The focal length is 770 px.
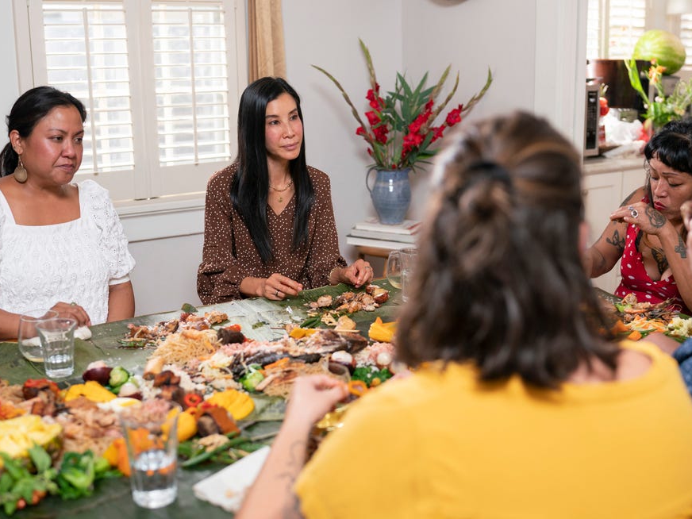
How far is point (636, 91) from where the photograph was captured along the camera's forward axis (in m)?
5.19

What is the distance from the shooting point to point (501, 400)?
3.16 feet

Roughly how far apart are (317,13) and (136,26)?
3.49 ft

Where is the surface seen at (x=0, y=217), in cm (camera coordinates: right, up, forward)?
(-119, 14, 266)

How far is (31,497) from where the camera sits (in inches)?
50.9

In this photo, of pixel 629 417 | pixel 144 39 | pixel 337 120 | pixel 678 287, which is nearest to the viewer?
pixel 629 417

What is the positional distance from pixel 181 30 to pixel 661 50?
3.09 metres

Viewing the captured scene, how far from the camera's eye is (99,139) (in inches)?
148

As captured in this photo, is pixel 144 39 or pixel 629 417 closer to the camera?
pixel 629 417

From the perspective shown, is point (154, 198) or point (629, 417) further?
point (154, 198)

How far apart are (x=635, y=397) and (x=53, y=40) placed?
10.8 ft

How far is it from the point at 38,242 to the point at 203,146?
1.47 m

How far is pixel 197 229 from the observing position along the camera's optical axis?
4.08 m

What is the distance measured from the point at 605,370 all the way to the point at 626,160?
12.6ft

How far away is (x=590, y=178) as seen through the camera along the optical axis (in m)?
4.34

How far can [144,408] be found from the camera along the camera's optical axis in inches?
56.4

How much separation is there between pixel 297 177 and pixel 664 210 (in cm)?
141

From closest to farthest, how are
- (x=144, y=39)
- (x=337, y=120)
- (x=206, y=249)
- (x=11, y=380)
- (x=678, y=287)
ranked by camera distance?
(x=11, y=380) → (x=678, y=287) → (x=206, y=249) → (x=144, y=39) → (x=337, y=120)

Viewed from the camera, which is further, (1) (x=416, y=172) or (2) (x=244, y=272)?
(1) (x=416, y=172)

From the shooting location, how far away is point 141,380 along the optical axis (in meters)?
1.77

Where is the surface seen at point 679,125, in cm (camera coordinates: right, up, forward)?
(117, 47, 273)

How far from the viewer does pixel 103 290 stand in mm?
2860

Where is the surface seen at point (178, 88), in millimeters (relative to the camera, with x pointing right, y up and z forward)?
(-851, 872, 3936)
